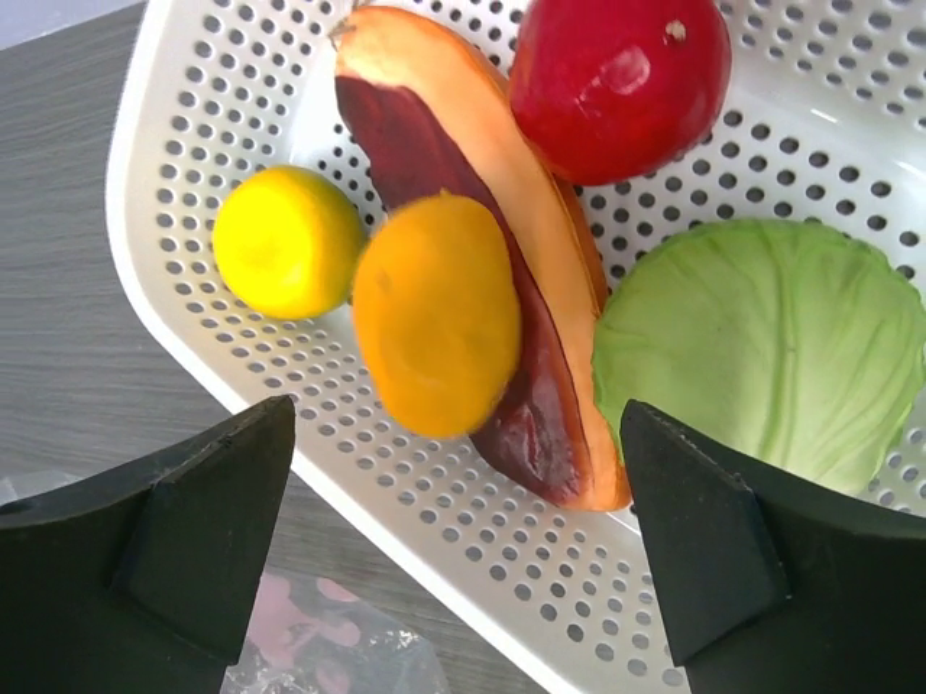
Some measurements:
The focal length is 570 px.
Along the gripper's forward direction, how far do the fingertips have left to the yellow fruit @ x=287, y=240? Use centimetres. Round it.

12

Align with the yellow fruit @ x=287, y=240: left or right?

left

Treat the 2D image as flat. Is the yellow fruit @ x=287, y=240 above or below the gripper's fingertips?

Above.

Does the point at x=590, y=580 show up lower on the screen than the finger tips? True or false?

True.

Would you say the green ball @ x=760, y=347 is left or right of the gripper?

right

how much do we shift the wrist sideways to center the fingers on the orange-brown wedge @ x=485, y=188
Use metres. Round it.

0.01 to the right

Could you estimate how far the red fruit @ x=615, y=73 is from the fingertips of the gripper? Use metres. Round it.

0.12

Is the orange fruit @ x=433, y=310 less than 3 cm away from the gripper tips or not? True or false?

False.

